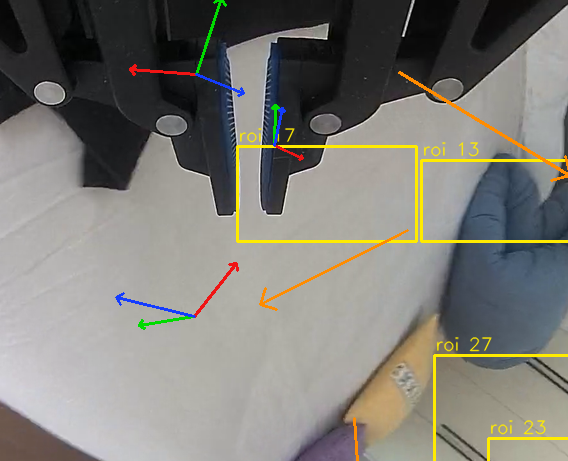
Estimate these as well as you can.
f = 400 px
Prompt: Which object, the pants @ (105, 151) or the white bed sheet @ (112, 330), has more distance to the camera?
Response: white bed sheet

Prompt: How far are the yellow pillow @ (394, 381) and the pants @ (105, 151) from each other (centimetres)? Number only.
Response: 99.8

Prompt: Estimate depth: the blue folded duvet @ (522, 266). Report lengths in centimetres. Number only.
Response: 90.2

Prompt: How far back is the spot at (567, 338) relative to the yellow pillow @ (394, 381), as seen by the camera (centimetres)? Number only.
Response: 141.9

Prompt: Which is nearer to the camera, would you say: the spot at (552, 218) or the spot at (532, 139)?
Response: spot at (552, 218)

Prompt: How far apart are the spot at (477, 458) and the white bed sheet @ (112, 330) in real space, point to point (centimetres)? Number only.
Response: 250.2

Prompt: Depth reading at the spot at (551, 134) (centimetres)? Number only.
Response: 131.1

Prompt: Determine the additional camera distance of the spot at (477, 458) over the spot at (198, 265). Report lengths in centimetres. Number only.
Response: 154.6

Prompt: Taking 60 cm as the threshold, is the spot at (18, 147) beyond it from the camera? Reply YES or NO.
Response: NO

